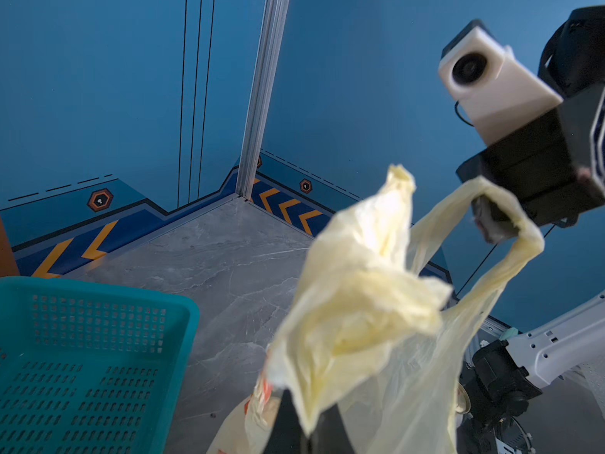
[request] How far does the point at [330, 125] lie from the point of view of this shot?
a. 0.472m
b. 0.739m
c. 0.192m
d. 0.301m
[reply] b. 0.739m
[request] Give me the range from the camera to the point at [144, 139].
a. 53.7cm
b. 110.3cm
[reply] a. 53.7cm
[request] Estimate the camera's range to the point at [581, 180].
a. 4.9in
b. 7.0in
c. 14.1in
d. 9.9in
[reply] a. 4.9in
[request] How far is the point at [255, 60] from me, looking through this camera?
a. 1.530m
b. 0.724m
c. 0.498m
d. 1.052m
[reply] b. 0.724m
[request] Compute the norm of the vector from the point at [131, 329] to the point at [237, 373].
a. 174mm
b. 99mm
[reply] a. 174mm
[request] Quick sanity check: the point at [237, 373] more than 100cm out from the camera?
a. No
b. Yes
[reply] a. No
